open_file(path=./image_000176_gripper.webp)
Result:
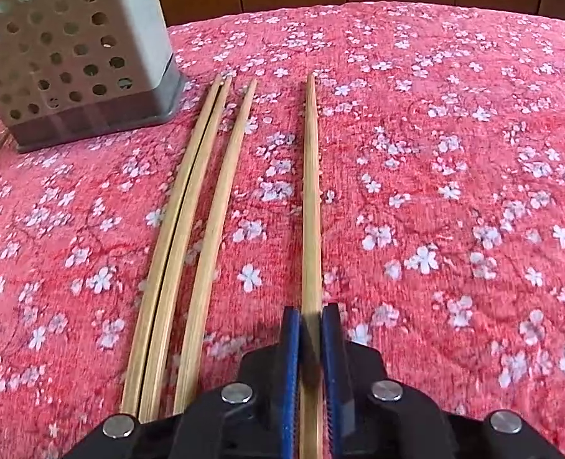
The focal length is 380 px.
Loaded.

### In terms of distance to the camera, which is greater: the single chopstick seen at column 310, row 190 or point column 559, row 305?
the single chopstick seen at column 310, row 190

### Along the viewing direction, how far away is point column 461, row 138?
17.7cm

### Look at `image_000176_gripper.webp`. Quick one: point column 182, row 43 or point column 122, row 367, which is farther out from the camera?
point column 182, row 43

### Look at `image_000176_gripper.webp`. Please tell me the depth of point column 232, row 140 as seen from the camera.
18.5cm

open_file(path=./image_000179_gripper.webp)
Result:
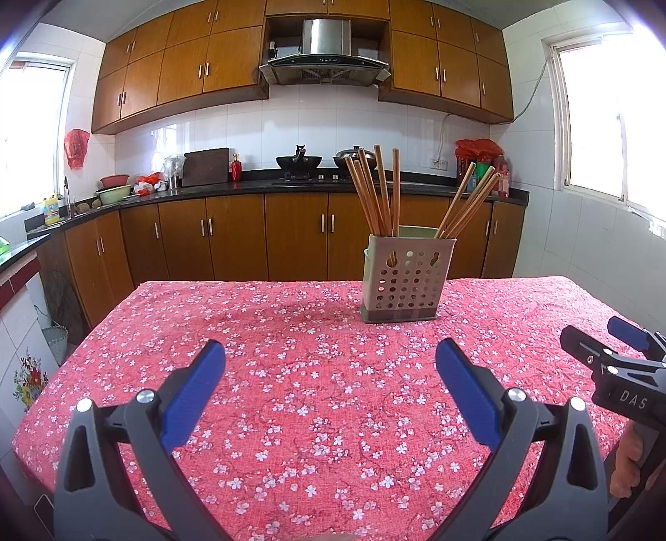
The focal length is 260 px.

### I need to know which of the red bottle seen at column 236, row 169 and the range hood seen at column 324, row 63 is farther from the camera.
the red bottle

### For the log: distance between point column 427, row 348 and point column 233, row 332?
28.1cm

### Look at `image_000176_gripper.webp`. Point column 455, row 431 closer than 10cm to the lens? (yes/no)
yes

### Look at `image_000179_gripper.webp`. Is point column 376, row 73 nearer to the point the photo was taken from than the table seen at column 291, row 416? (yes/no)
no

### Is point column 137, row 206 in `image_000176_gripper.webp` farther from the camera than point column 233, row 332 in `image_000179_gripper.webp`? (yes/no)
no

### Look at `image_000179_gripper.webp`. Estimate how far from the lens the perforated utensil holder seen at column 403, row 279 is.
37.2cm

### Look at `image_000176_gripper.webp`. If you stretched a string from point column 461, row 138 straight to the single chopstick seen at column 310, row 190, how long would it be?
8.5cm

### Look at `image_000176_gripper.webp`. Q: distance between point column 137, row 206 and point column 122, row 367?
7.8cm

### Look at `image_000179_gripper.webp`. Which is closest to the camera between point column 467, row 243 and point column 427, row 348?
point column 427, row 348

